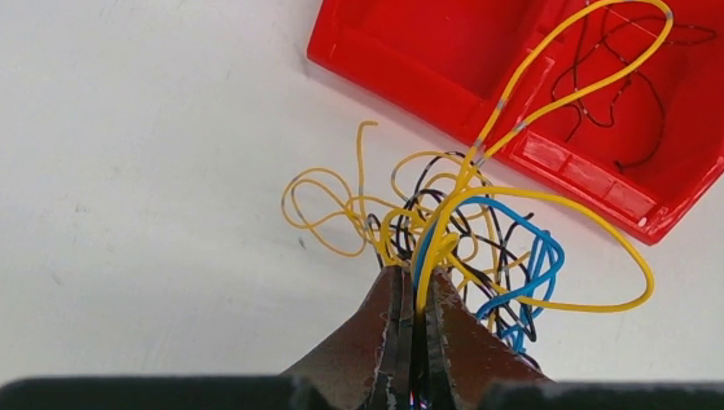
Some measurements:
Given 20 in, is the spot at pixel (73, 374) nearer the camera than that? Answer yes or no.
Yes
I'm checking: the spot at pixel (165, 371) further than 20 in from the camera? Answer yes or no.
No
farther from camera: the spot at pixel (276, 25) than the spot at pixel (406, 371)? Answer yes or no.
Yes
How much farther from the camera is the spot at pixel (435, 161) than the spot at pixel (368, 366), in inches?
About 10.6 in
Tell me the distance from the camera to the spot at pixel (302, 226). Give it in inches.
About 13.2 in
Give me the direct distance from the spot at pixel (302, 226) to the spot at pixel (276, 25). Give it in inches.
About 5.4 in
